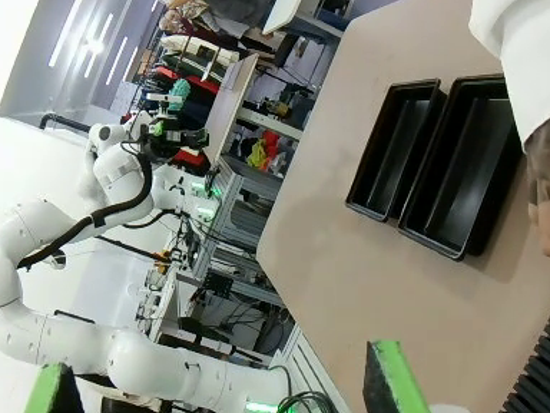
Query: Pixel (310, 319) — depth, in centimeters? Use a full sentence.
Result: Pixel (310, 319) is at a depth of 78.1 centimeters.
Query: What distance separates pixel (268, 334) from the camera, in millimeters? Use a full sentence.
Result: The distance between the lens and pixel (268, 334) is 3303 millimeters.
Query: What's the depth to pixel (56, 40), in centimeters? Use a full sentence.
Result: The range from the camera to pixel (56, 40) is 477.3 centimeters.
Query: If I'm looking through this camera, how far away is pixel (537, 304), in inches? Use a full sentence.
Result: Along the camera's viewing axis, pixel (537, 304) is 14.8 inches out.
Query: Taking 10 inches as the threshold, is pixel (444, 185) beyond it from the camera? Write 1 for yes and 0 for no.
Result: 1
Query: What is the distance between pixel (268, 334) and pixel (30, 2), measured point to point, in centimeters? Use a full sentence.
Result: Pixel (30, 2) lies at a distance from pixel (268, 334) of about 335.1 centimeters.
